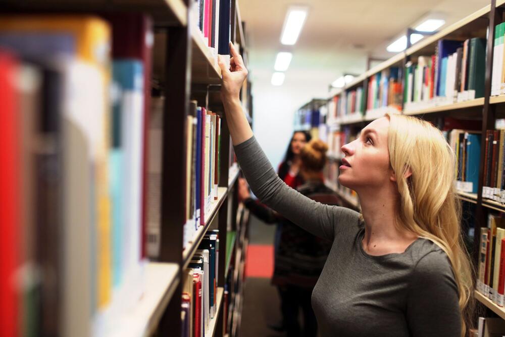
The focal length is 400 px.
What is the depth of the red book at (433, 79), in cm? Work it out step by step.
Edge pixels: (433, 54), (431, 98)
True size ≈ 29.2 cm
Size in the image = sqrt((433 - 431)^2 + (98 - 54)^2) = 44 px
Depth = focal length * true size / size in the image = 400 * 29.2 / 44 = 265.5 cm
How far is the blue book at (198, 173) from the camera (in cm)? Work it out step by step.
Edge pixels: (200, 110), (199, 224)
True size ≈ 25.9 cm
Size in the image = sqrt((200 - 199)^2 + (224 - 110)^2) = 114 px
Depth = focal length * true size / size in the image = 400 * 25.9 / 114 = 90.9 cm
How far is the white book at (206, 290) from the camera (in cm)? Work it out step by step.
Edge pixels: (203, 249), (205, 331)
True size ≈ 24.6 cm
Size in the image = sqrt((205 - 203)^2 + (331 - 249)^2) = 82 px
Depth = focal length * true size / size in the image = 400 * 24.6 / 82 = 120.0 cm
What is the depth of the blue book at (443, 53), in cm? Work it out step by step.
Edge pixels: (460, 40), (434, 94)
True size ≈ 37.3 cm
Size in the image = sqrt((460 - 434)^2 + (94 - 40)^2) = 60 px
Depth = focal length * true size / size in the image = 400 * 37.3 / 60 = 248.7 cm
